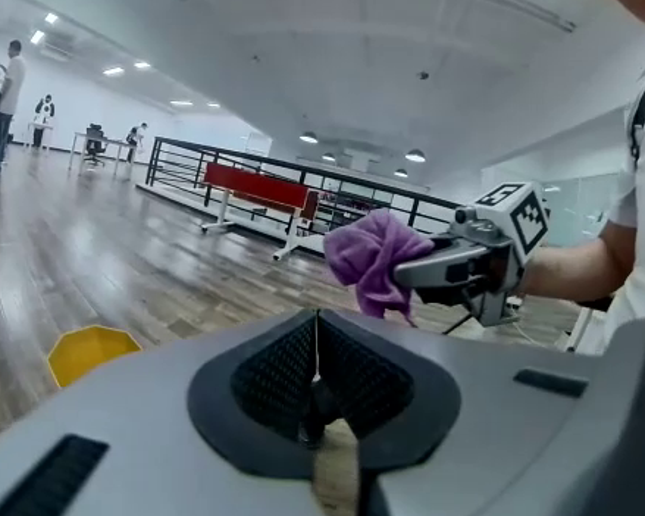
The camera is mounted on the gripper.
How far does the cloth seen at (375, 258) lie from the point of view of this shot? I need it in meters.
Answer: The cloth seen at (375, 258) sits about 0.230 m away.
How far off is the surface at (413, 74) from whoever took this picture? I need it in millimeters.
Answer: About 2757 mm.
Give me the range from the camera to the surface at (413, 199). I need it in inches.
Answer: Depth: 95.2 in.
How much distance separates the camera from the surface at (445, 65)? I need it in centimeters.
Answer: Around 237.7 cm.
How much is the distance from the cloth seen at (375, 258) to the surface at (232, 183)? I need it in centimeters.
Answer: Somewhere around 213.9 cm.
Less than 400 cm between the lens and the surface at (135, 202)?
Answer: Yes
